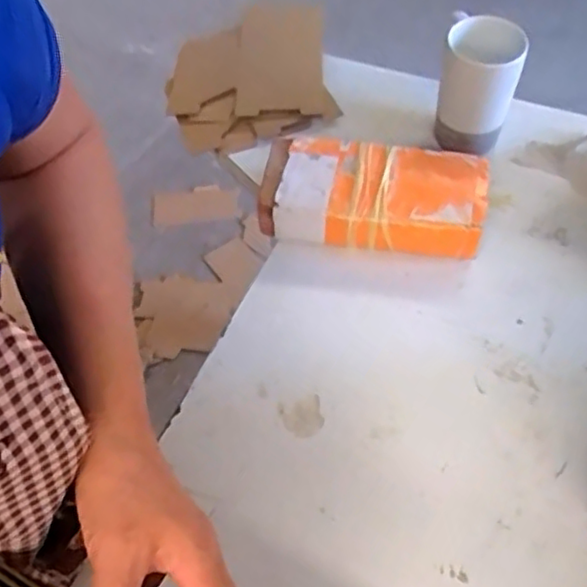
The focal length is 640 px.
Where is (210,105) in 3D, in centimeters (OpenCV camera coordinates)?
(-10.1, -23.0, 81.1)

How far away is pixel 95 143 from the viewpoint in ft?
1.403

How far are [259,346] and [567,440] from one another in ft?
0.990

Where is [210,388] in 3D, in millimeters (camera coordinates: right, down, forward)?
(-79, 91, 613)

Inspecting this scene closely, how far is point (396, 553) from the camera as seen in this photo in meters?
0.516

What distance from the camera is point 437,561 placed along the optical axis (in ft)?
1.672

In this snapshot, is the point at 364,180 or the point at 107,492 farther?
the point at 364,180

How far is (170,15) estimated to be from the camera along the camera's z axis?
7.132 feet

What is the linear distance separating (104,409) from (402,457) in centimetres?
30.3

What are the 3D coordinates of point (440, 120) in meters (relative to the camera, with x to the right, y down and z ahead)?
(0.172, -0.201, 0.754)

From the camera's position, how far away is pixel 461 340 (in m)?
0.639

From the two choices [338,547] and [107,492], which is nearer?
[107,492]

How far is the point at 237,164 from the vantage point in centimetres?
79.0

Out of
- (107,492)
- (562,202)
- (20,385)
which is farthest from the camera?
(562,202)

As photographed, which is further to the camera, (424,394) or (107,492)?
(424,394)

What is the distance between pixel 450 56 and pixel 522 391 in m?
0.357

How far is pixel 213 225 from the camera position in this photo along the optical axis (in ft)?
5.720

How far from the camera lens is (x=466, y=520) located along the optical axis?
526 mm

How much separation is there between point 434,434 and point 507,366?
0.112 metres

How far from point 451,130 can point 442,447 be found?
0.381 metres

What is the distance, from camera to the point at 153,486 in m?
0.337

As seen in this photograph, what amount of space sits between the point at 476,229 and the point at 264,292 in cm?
22.6

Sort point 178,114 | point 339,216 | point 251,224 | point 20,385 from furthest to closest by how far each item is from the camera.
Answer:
point 251,224 > point 178,114 > point 339,216 > point 20,385
